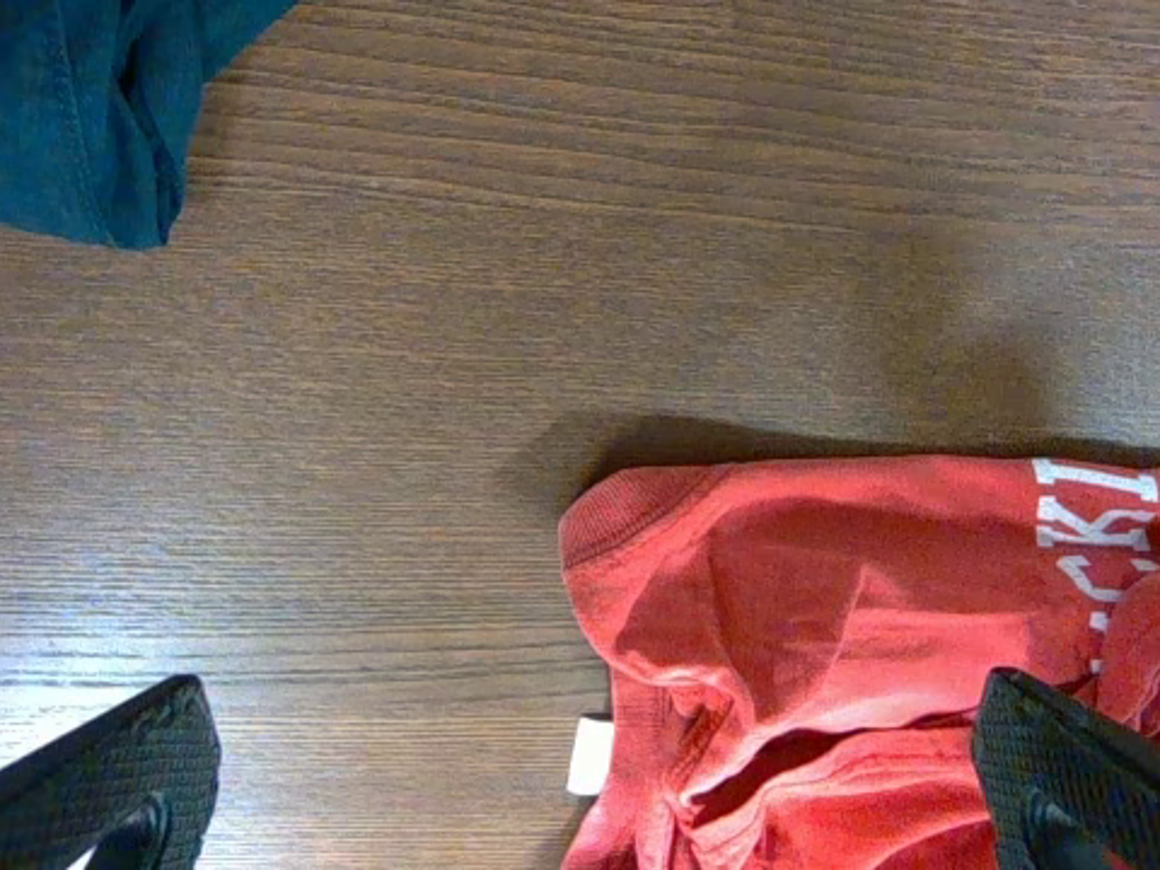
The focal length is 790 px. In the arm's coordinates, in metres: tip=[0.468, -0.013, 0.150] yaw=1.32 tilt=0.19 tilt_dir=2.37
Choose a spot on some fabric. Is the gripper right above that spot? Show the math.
Fabric: pixel (810, 593)
Spot straight below the gripper: (551, 398)
Error right in the picture ≈ 0.078 m
Error up in the picture ≈ -0.054 m
Picture right, in the arm's axes = (cos(yaw), sin(yaw)) = (cos(1.32), sin(1.32)) = (0.248, 0.969)
Picture up, in the arm's axes = (-sin(yaw), cos(yaw)) = (-0.969, 0.248)
Move = error right × picture right + error up × picture up = 0.078 × (0.248, 0.969) + (-0.054) × (-0.969, 0.248) = (0.072, 0.062) m
New position = tip + move = (0.468, -0.013) + (0.072, 0.062) = (0.540, 0.049) m
Length of the move = √(0.072² + 0.062²) = 0.095 m
Lined up (within 0.02 m)? 0.095 ≥ 0.02, so no
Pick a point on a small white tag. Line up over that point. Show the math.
Small white tag: pixel (595, 728)
Spot straight below the gripper: (551, 398)
Error right in the picture ≈ 0.016 m
Error up in the picture ≈ -0.126 m
Picture right, in the arm's axes = (cos(yaw), sin(yaw)) = (cos(1.32), sin(1.32)) = (0.248, 0.969)
Picture up, in the arm's axes = (-sin(yaw), cos(yaw)) = (-0.969, 0.248)
Move = error right × picture right + error up × picture up = 0.016 × (0.248, 0.969) + (-0.126) × (-0.969, 0.248) = (0.126, -0.016) m
New position = tip + move = (0.468, -0.013) + (0.126, -0.016) = (0.594, -0.029) m
Length of the move = √(0.126² + (-0.016)²) = 0.127 m
Lined up before the move (within 0.02 m)? 0.127 ≥ 0.02, so no
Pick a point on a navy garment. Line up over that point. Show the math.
Navy garment: pixel (71, 76)
Spot straight below the gripper: (551, 398)
Error right in the picture ≈ -0.107 m
Error up in the picture ≈ 0.085 m
Picture right, in the arm's axes = (cos(yaw), sin(yaw)) = (cos(1.32), sin(1.32)) = (0.248, 0.969)
Picture up, in the arm's axes = (-sin(yaw), cos(yaw)) = (-0.969, 0.248)
Move = error right × picture right + error up × picture up = -0.107 × (0.248, 0.969) + 0.085 × (-0.969, 0.248) = (-0.109, -0.083) m
New position = tip + move = (0.468, -0.013) + (-0.109, -0.083) = (0.359, -0.096) m
Length of the move = √((-0.109)² + (-0.083)²) = 0.137 m
Lined up before the move (within 0.02 m)? 0.137 ≥ 0.02, so no
